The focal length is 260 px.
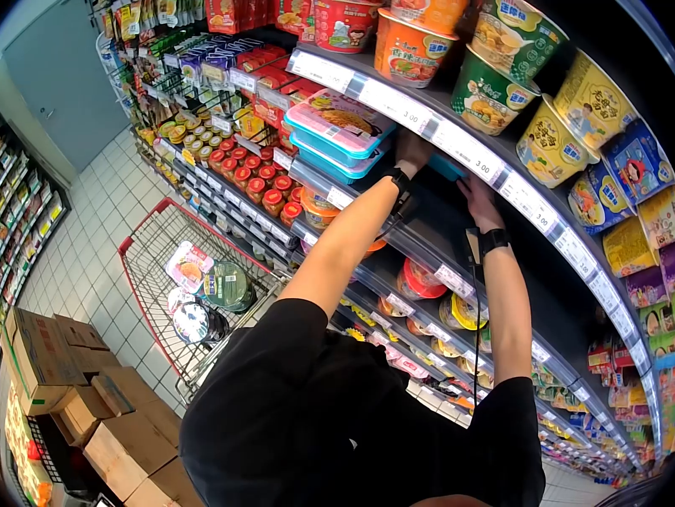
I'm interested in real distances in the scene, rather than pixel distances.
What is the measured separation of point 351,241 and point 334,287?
79 mm

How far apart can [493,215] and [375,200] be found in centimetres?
24.1

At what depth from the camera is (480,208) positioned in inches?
17.90

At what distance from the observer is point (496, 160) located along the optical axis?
0.273 meters

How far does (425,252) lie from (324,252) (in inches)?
10.39

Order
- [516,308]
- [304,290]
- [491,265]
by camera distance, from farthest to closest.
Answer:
[491,265], [516,308], [304,290]

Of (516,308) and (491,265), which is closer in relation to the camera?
(516,308)

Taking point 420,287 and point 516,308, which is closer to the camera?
point 516,308

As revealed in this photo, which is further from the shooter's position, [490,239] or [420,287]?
[420,287]

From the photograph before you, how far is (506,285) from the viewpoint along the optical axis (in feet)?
1.230

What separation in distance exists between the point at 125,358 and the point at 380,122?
6.631 feet

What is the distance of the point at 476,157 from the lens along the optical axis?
0.924ft

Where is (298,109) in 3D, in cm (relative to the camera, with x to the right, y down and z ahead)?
(-7.3, -27.8, 44.8)

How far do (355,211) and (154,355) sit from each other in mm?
1686

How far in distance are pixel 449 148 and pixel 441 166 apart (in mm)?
307

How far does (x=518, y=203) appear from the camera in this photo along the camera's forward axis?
0.914 ft

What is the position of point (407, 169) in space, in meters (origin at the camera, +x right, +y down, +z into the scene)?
(0.132, -0.157, 0.459)

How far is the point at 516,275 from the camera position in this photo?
1.230 feet

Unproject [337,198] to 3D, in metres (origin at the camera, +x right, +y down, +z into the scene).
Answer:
(0.000, -0.117, 0.556)

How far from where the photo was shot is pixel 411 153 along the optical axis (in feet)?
1.588

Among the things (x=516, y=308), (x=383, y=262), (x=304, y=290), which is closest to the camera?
(x=304, y=290)

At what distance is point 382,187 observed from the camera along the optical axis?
425mm

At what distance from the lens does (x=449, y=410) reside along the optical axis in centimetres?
146.8
